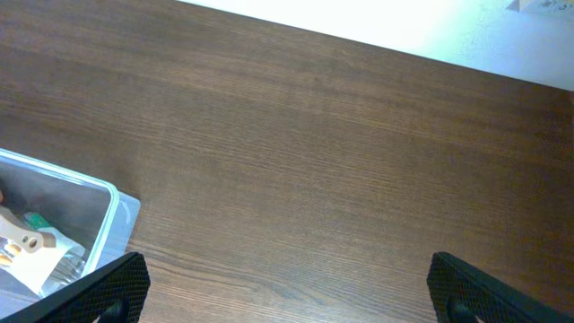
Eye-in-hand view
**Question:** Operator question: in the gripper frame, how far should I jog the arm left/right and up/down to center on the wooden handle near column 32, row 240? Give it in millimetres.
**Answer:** It's 292 mm to the left and 151 mm down in the gripper's frame.

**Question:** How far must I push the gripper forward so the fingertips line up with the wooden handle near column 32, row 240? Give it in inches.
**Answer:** That'd be 7.5 in.

